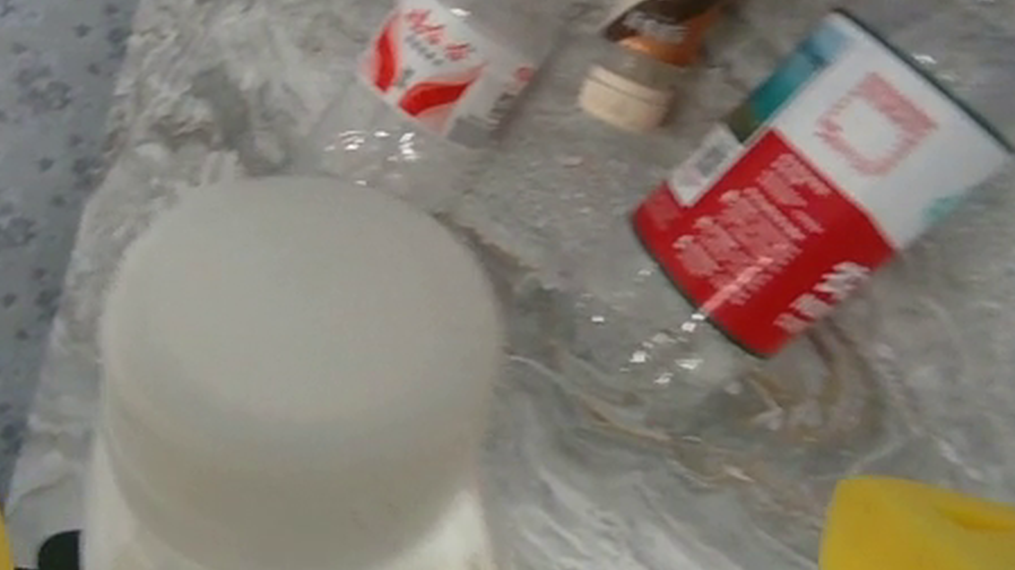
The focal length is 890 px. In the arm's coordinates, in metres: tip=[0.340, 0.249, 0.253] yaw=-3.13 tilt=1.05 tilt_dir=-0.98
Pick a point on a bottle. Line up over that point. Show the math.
Bottle: at (475, 21)
Going straight down, the gripper lands at: (982, 519)
Offset right in the picture ≈ -0.124 m
Offset up in the picture ≈ 0.191 m
Picture right, in the arm's axes = (cos(yaw), sin(yaw)) = (cos(-3.13), sin(-3.13)) = (-1.000, -0.012)
Picture up, in the arm's axes = (-sin(yaw), cos(yaw)) = (0.012, -1.000)
Move = offset right × picture right + offset up × picture up = -0.124 × (-1.000, -0.012) + 0.191 × (0.012, -1.000) = (0.126, -0.190) m
Goal = tip + move = (0.340, 0.249) + (0.126, -0.190) = (0.466, 0.059) m
Length of the move = √(0.126² + (-0.190)²) = 0.228 m
Already lined up (within 0.02 m)? 0.228 ≥ 0.02, so no
